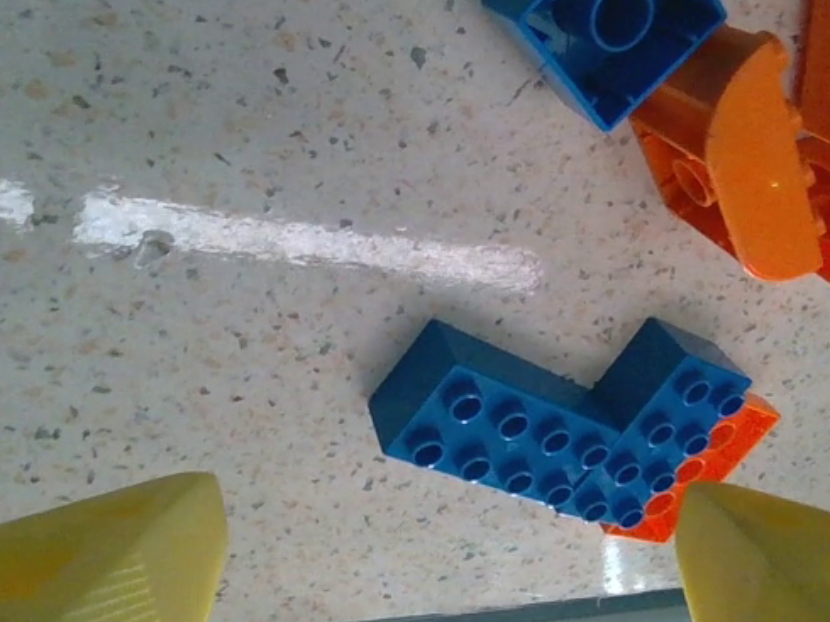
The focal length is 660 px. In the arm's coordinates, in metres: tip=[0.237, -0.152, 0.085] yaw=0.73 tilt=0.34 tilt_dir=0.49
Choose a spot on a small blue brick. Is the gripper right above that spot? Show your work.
Small blue brick: at (607, 4)
Going straight down, the gripper lands at: (345, 258)
Offset right in the image ≈ 0.053 m
Offset up in the image ≈ 0.055 m
Image right, in the arm's axes = (cos(yaw), sin(yaw)) = (cos(0.73), sin(0.73)) = (0.745, 0.667)
Image up, in the arm's axes = (-sin(yaw), cos(yaw)) = (-0.667, 0.745)
Move = offset right · image right + offset up · image up = 0.053 · (0.745, 0.667) + 0.055 · (-0.667, 0.745) = (0.003, 0.076) m
Target = tip + move = (0.237, -0.152) + (0.003, 0.076) = (0.240, -0.076) m
Length of the move = √(0.003² + 0.076²) = 0.076 m
Lined up (within 0.02 m)? 0.076 ≥ 0.02, so no
